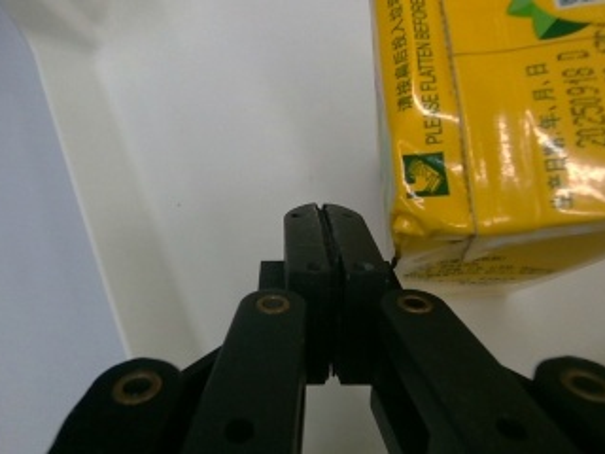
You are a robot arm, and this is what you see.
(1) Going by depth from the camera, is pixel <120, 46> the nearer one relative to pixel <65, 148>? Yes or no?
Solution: no
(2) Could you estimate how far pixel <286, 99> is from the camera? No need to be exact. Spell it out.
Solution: nineteen centimetres
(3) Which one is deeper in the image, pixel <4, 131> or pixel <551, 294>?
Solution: pixel <4, 131>
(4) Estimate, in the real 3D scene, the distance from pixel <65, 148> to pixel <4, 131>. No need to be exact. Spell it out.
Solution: nine centimetres
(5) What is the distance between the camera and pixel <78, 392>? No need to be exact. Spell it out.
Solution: eighteen centimetres
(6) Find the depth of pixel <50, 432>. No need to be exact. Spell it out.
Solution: eighteen centimetres
